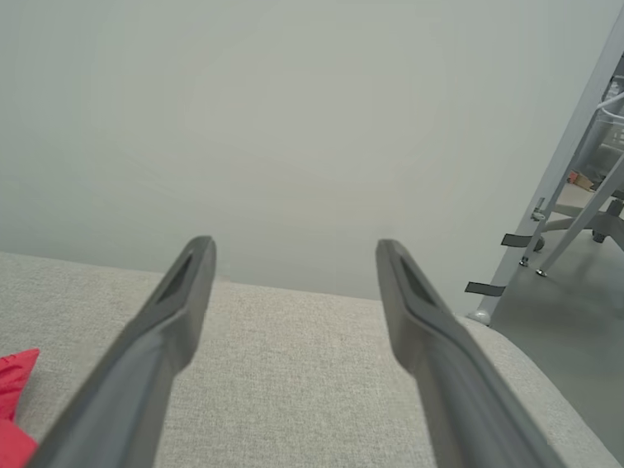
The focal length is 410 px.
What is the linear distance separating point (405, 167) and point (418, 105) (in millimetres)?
87

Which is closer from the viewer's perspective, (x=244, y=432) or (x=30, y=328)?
(x=244, y=432)

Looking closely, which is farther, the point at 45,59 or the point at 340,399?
the point at 45,59

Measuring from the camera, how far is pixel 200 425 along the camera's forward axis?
0.247m

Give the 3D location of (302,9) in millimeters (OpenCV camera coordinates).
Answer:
(-11, -264, 463)

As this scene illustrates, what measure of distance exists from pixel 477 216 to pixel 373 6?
333 millimetres

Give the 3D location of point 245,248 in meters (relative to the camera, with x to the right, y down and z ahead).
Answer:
(-0.102, 0.023, 0.614)

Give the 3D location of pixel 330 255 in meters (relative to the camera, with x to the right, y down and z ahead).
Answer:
(0.028, 0.033, 0.630)

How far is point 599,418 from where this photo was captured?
3.247 ft

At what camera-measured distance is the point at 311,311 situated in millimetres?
400

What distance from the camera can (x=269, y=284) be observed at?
0.644 metres

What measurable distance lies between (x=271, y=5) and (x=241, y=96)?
0.112 meters

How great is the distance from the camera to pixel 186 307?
0.278 feet

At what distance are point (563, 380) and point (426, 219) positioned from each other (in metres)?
0.783

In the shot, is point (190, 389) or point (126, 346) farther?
point (190, 389)

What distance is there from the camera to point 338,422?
27.8 centimetres

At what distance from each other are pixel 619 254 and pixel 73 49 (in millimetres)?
2344

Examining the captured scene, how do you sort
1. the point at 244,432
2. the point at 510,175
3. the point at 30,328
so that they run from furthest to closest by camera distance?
the point at 510,175 > the point at 30,328 > the point at 244,432

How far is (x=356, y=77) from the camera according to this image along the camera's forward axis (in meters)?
0.506

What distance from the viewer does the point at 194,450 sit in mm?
233

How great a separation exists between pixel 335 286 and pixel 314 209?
14.2 centimetres

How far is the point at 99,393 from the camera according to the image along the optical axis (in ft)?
0.210

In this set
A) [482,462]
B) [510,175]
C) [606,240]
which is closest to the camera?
[482,462]
